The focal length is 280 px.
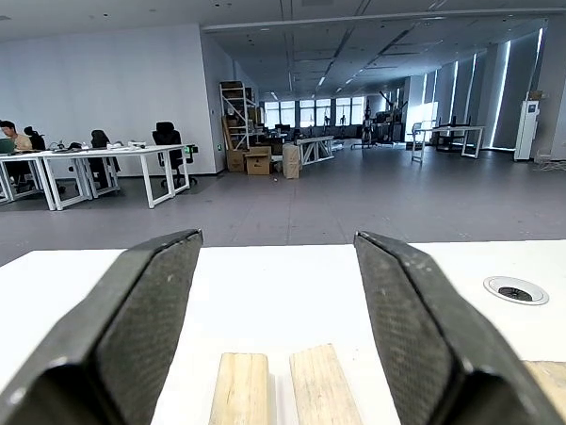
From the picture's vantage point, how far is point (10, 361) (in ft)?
0.801

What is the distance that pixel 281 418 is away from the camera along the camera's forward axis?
0.611 ft

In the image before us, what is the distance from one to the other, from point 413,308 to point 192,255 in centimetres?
6.7

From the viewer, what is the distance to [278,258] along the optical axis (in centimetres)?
41.8

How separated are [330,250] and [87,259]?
375 millimetres

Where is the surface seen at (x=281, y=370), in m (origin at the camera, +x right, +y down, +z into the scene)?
(-0.001, 0.128, 0.225)

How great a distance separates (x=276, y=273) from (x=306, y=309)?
0.279 ft

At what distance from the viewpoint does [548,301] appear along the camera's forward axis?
0.292 metres

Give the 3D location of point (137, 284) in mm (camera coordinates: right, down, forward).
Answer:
(-32, 16, 62)

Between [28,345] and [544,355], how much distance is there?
456mm

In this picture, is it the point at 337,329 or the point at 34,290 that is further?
the point at 34,290

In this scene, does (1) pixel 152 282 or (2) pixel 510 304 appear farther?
(2) pixel 510 304

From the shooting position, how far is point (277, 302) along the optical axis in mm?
314

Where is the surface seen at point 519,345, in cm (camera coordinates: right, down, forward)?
(20.2, 11.4, 23.8)

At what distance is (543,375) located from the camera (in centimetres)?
17.8

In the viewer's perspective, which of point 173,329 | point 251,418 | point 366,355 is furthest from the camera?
point 366,355

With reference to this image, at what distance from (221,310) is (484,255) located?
36.2 centimetres

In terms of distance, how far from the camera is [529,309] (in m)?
0.282

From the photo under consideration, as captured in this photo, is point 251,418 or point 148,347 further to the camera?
point 251,418

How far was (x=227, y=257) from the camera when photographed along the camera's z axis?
42.9 centimetres

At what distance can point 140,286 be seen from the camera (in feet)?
0.206

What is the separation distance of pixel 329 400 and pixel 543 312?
0.250 meters

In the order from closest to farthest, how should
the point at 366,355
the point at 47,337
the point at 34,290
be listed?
the point at 47,337 → the point at 366,355 → the point at 34,290
